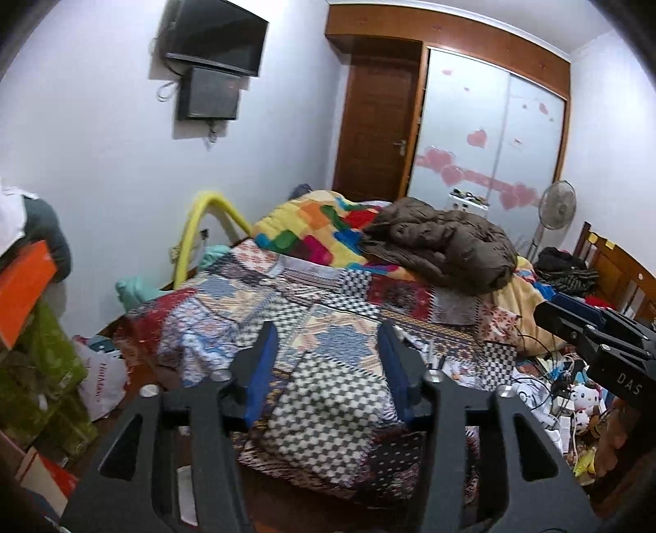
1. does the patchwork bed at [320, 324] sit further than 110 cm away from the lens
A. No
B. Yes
A
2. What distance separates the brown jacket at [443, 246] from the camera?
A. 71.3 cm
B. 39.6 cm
A
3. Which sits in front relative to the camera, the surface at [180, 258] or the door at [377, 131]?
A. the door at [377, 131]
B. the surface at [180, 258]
B
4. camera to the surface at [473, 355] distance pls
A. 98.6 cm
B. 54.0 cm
B
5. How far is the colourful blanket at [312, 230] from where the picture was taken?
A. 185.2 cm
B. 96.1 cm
B
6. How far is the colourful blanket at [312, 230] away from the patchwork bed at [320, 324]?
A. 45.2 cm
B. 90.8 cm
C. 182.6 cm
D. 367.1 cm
A
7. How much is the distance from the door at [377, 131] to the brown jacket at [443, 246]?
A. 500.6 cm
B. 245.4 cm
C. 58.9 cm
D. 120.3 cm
B
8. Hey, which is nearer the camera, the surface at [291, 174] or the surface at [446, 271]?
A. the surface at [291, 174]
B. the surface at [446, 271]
B
